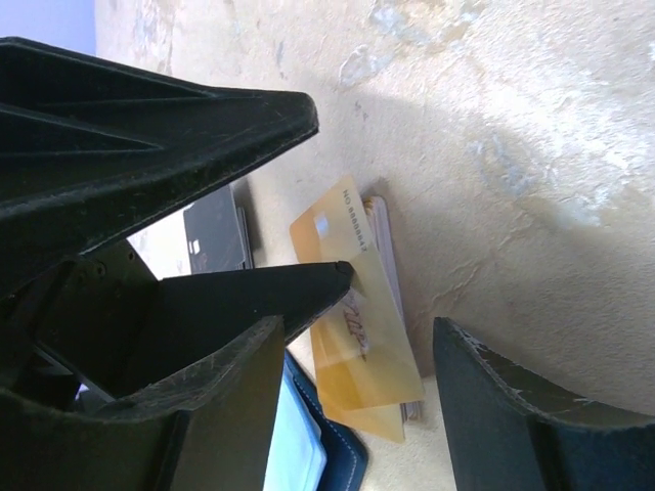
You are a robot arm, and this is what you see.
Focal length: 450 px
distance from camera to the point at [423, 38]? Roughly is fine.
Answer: ~15 cm
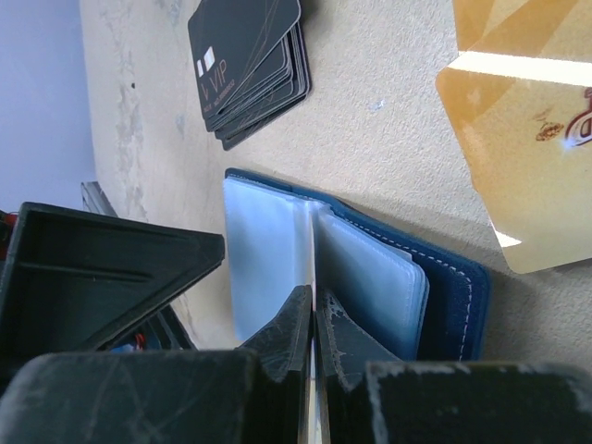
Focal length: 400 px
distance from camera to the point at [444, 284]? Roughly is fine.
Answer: ~11 cm
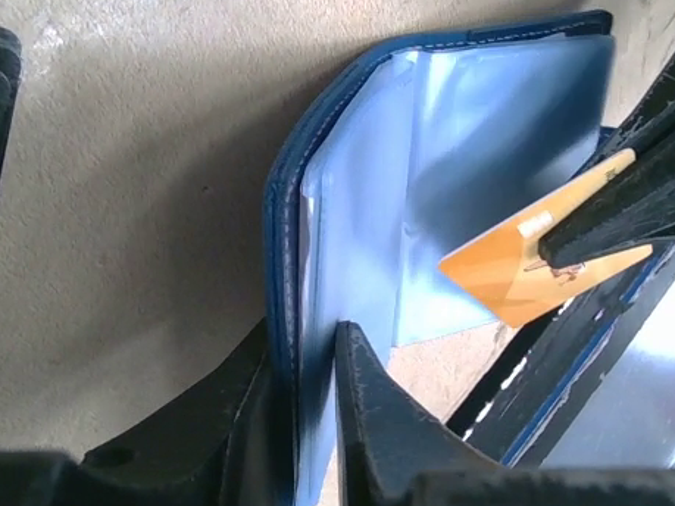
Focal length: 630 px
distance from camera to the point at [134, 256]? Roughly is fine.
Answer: ~13 cm
